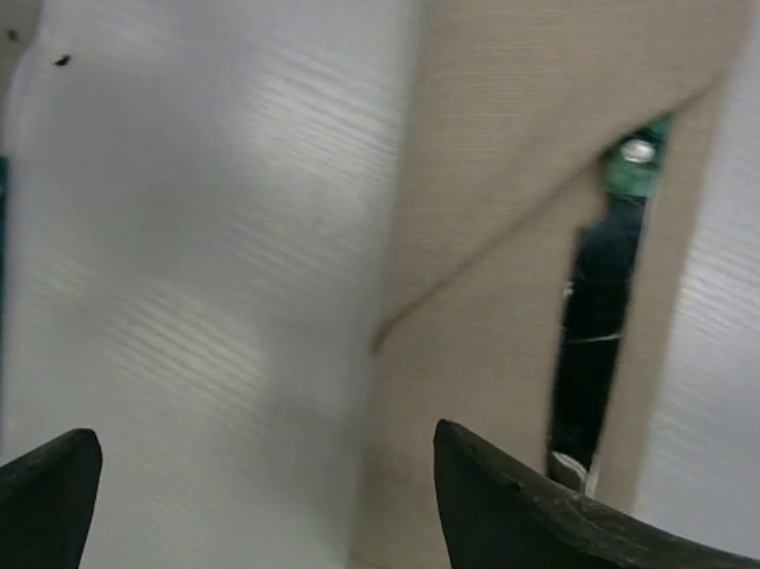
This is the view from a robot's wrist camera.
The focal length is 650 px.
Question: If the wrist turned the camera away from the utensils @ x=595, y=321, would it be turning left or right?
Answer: Left.

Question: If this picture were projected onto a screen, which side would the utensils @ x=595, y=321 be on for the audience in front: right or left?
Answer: Right.

